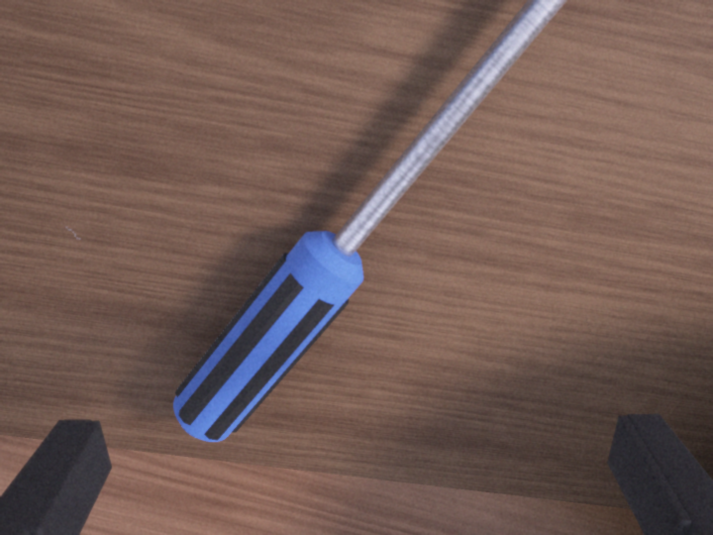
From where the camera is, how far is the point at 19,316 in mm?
153

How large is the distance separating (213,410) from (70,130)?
0.074 metres

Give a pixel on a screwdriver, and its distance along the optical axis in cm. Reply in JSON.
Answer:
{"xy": [328, 264], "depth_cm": 13.1}

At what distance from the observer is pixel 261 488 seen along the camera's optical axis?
0.185 m

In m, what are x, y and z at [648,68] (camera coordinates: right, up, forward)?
(0.065, 0.044, 0.131)

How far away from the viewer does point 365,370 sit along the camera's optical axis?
16.5cm

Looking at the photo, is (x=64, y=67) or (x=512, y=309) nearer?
(x=64, y=67)

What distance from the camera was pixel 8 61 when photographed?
12.6 centimetres

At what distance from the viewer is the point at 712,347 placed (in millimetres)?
166

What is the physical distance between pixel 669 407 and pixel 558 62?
0.360 feet

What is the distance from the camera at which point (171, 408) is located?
169 mm

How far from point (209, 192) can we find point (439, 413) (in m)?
0.091

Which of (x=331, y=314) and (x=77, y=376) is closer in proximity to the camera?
(x=331, y=314)

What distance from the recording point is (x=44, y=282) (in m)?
0.149

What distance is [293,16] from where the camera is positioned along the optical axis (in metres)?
0.124

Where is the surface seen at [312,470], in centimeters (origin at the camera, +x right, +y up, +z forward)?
(-1.4, -6.2, 18.1)

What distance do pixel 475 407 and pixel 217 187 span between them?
0.317ft
